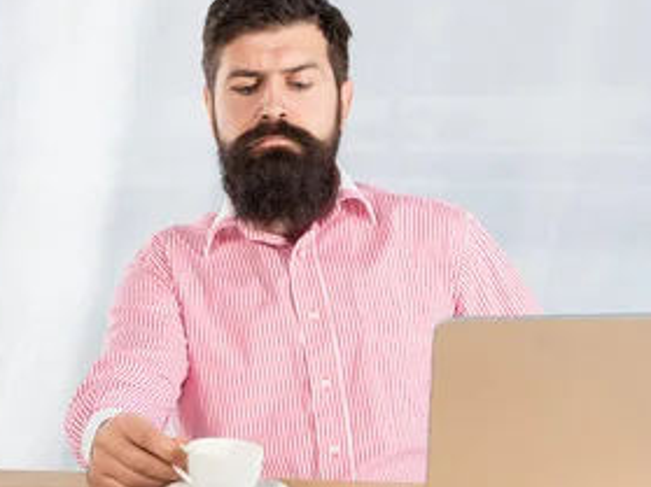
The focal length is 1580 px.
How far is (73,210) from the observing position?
3.33 metres

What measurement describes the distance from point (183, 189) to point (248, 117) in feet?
2.79

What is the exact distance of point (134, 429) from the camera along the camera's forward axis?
73.9 inches

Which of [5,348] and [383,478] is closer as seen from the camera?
[383,478]

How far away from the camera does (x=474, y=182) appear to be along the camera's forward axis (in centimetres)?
327

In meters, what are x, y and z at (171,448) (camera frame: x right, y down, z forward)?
(-0.18, 0.24, 1.85)

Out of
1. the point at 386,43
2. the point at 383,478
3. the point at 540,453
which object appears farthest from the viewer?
the point at 386,43

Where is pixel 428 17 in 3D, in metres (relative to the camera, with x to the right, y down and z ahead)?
(0.21, -0.46, 3.24)

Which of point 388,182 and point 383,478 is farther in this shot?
point 388,182

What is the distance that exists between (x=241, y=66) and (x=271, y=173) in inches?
7.3

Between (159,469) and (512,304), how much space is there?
32.9 inches

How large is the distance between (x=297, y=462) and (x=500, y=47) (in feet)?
3.94

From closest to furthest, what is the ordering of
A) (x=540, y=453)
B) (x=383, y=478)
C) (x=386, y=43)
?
(x=540, y=453)
(x=383, y=478)
(x=386, y=43)

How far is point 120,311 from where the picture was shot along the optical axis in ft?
7.93

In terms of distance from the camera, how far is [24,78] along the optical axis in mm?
3300

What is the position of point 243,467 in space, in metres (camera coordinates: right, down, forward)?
(-0.09, 0.25, 1.78)

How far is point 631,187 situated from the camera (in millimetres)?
3243

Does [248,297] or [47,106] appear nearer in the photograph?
[248,297]

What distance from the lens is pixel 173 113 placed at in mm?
3294

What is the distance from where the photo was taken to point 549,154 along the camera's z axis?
3.24m

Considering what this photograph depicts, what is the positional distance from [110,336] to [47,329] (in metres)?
1.03

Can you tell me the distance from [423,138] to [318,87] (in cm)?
78

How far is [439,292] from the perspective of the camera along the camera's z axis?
96.6 inches
